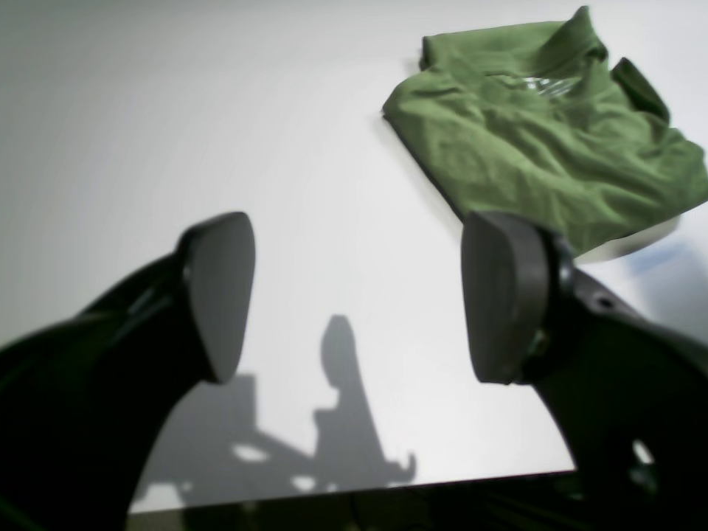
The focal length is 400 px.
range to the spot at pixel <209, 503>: 9.4 inches
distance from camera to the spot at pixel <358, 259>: 11.7 inches
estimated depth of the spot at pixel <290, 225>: 12.2 inches
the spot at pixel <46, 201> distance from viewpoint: 12.7 inches
